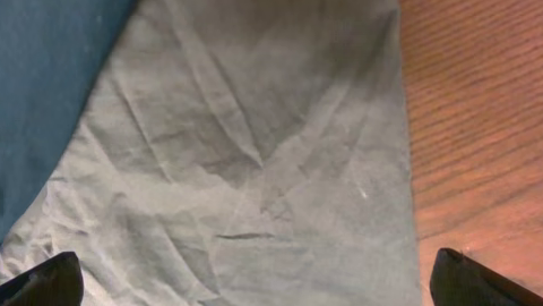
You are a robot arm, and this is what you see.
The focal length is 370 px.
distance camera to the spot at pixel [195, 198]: 23 centimetres
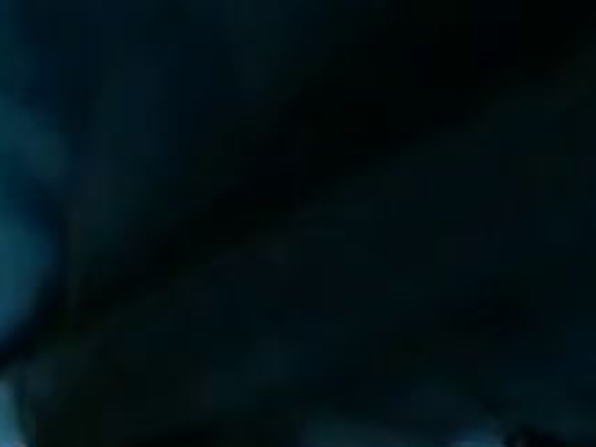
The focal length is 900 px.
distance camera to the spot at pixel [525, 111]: 9 centimetres
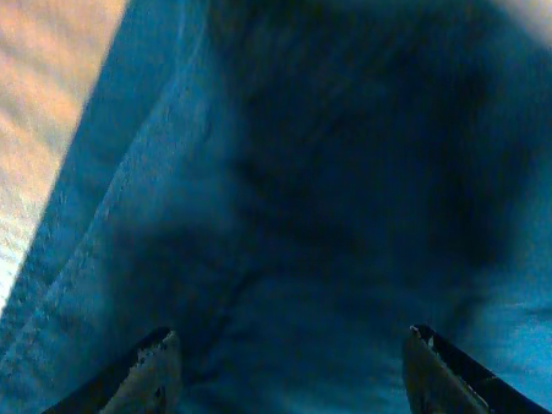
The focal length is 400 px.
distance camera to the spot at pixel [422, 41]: 14 centimetres
